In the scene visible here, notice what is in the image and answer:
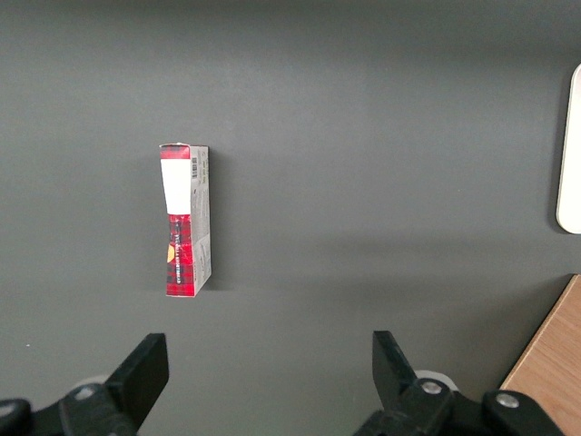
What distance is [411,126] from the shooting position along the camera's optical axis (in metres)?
0.52

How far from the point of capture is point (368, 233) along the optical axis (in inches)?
21.63

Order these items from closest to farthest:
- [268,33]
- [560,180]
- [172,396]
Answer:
[268,33]
[560,180]
[172,396]

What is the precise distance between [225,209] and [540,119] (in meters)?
0.49

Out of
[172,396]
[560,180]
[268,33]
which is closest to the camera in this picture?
[268,33]

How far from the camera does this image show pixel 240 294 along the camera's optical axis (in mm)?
568

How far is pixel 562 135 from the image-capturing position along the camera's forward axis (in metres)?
0.52

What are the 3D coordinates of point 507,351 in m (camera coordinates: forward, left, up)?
(0.589, -0.362, -0.218)

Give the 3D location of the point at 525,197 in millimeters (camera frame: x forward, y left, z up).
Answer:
(539, -357, 39)

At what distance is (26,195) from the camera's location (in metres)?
0.53

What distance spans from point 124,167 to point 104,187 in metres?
0.04

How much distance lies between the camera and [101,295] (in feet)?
1.85

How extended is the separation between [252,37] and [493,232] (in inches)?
18.30

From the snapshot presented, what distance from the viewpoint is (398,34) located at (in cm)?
49.3

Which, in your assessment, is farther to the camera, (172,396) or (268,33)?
(172,396)

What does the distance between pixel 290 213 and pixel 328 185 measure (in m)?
0.07

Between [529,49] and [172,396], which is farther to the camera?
[172,396]

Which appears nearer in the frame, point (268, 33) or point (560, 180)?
point (268, 33)

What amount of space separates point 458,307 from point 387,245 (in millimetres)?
161

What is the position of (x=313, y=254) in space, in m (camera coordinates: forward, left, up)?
(0.556, -0.032, -0.050)

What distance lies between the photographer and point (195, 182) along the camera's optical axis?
0.46 meters

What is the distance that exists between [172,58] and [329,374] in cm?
55.5

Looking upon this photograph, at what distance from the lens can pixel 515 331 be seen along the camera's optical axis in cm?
58.3
